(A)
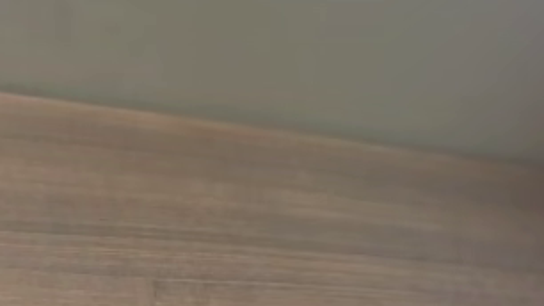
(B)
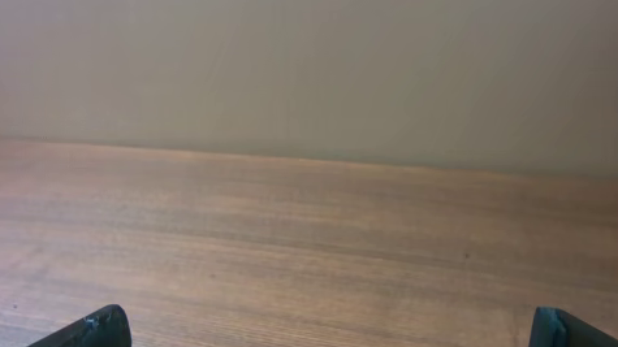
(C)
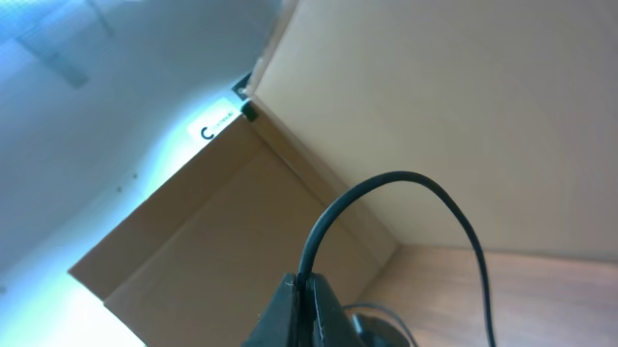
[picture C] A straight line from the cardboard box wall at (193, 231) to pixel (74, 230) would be 64.0 inches long.
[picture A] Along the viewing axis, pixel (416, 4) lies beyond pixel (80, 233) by 11.0 inches.
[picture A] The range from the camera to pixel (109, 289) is 13.9 inches.
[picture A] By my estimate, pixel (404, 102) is 28.9 inches from the camera.
